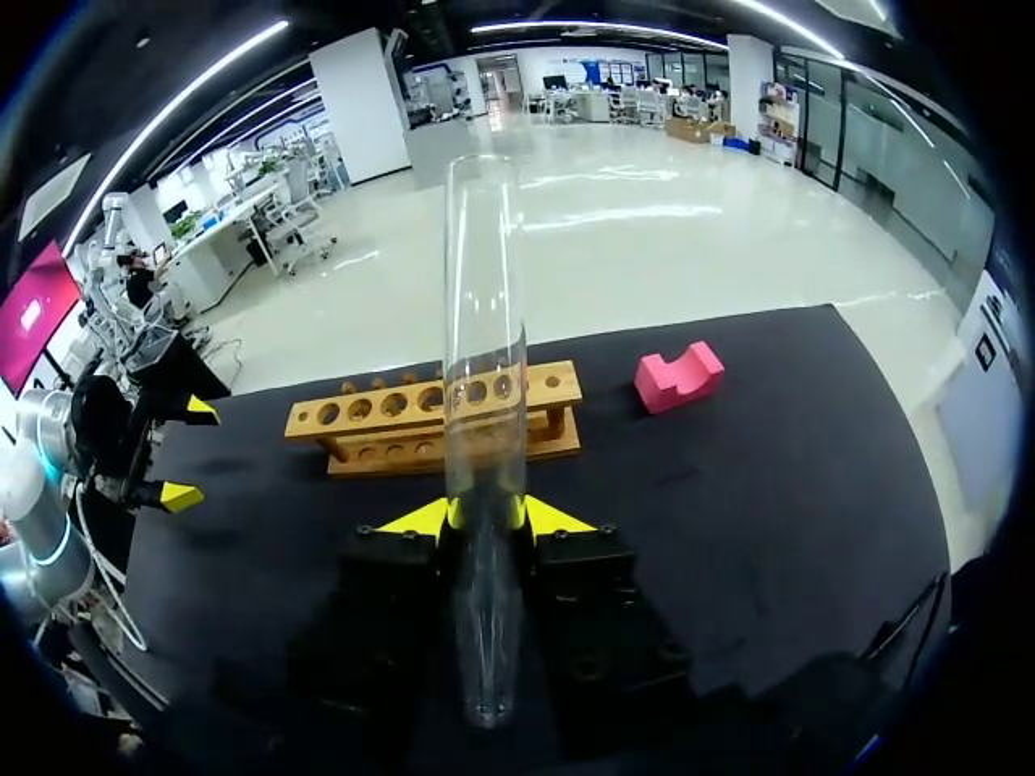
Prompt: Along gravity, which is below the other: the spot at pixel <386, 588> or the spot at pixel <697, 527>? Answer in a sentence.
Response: The spot at pixel <697, 527> is lower.

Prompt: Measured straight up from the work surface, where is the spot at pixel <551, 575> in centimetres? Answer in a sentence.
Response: Its height is 18.9 centimetres.

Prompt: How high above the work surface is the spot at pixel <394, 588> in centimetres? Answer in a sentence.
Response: It's 19.4 centimetres up.

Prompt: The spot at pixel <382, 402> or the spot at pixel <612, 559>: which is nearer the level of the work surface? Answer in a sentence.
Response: It's the spot at pixel <382, 402>.

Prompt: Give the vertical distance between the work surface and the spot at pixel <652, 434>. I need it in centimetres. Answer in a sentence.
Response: It's 0.0 centimetres up.

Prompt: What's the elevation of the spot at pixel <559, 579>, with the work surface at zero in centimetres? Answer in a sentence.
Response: It's 18.8 centimetres up.

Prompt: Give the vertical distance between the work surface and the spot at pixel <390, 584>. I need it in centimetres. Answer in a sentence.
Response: It's 19.4 centimetres up.

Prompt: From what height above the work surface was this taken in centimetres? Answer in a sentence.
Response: The camera is at 26.9 centimetres.

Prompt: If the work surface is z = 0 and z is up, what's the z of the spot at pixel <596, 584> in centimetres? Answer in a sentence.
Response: Its height is 18.5 centimetres.

